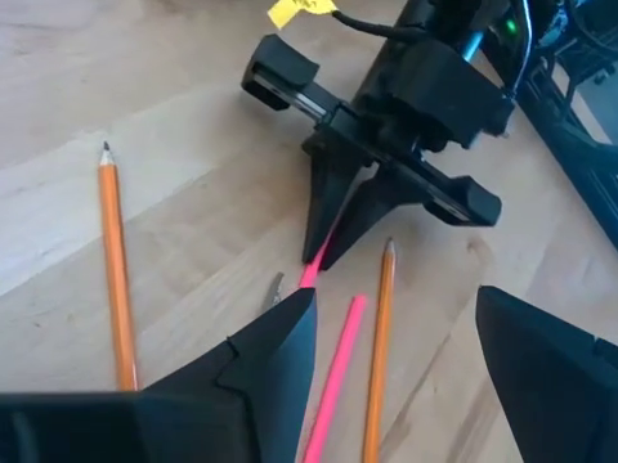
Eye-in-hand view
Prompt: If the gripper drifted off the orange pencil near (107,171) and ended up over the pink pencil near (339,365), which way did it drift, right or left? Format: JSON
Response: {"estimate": "right"}

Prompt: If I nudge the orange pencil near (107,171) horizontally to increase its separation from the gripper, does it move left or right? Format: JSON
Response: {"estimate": "left"}

